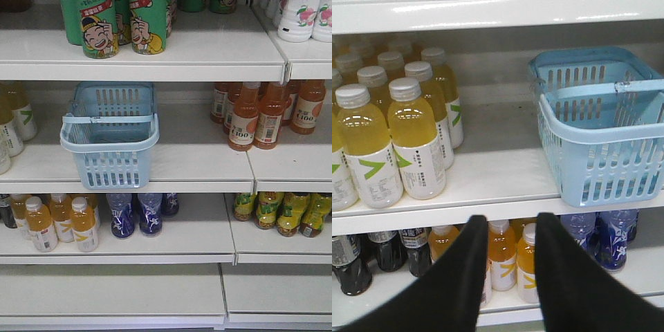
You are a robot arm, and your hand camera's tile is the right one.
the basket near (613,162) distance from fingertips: 37.4 centimeters
